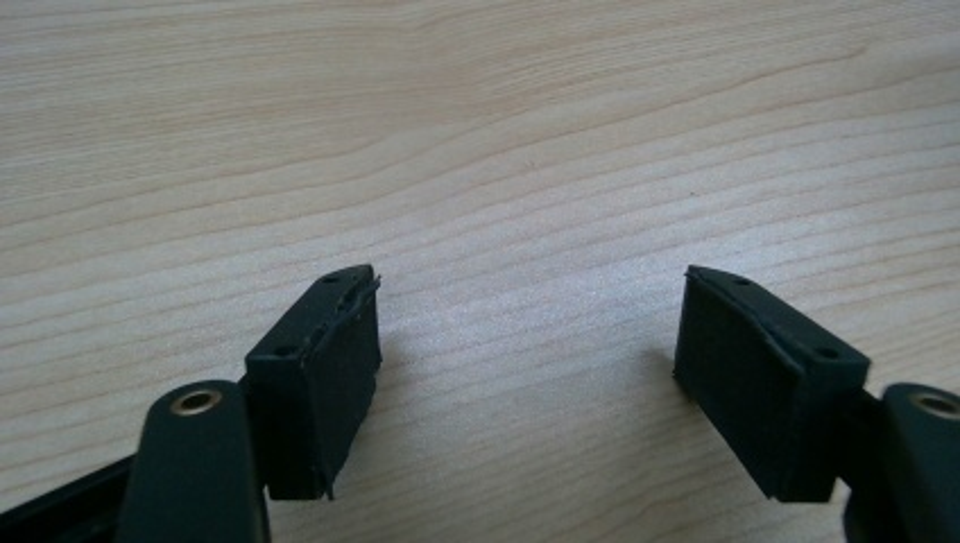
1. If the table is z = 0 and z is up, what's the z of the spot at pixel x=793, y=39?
Its height is 0.000 m.
